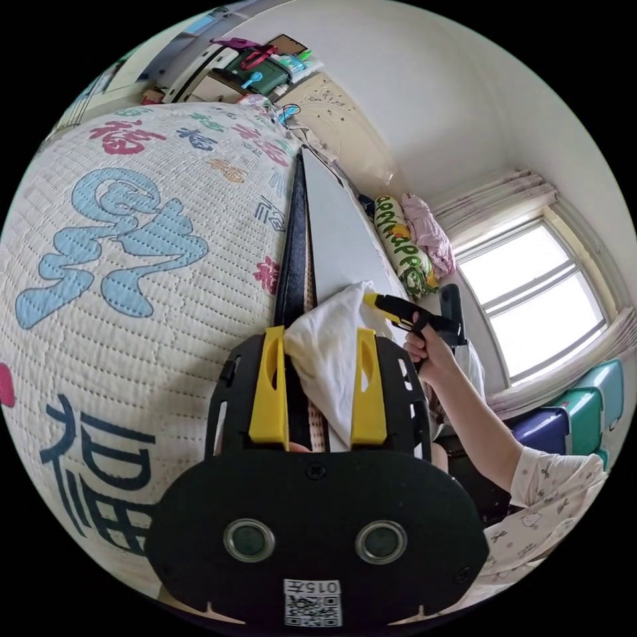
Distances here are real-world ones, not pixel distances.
1. I'd like to know the distance between the spot at x=288, y=162 and the spot at x=265, y=194.
About 43.8 cm.
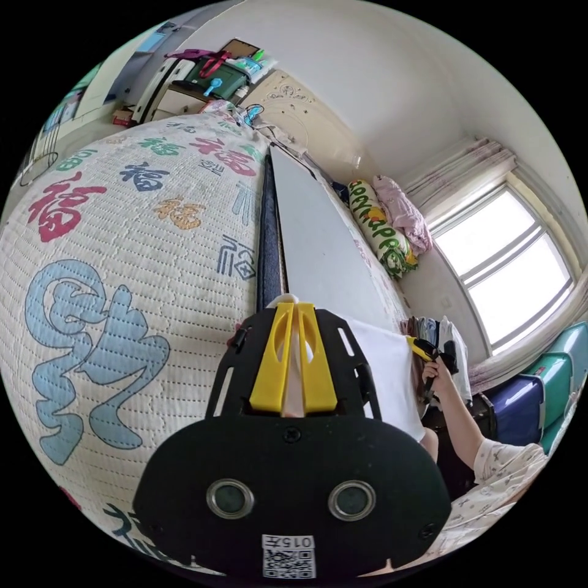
2. I'd like to know the distance between the spot at x=194, y=247 and the spot at x=378, y=159.
About 277.9 cm.
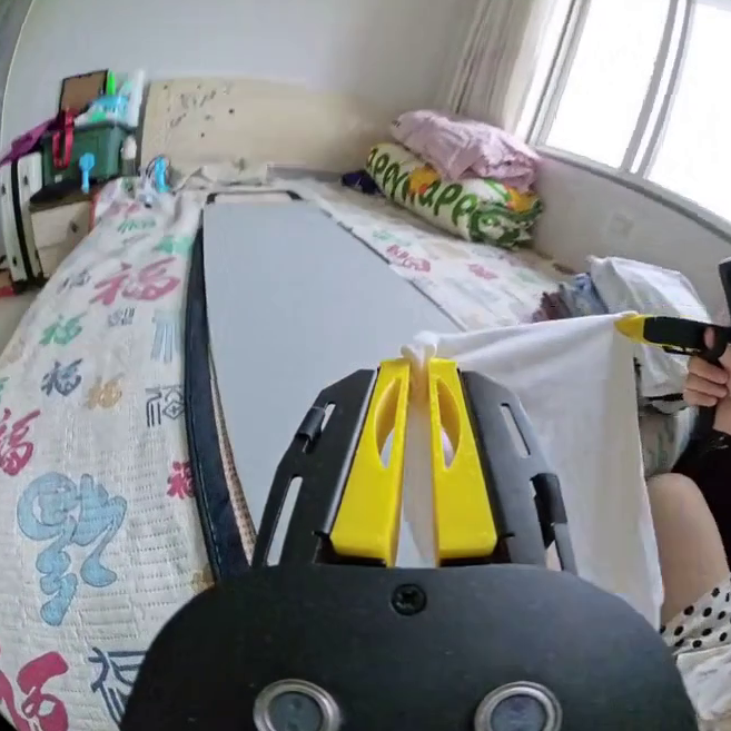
3. I'd like to know the distance between the spot at x=346, y=293 and the spot at x=589, y=189.
About 161.6 cm.
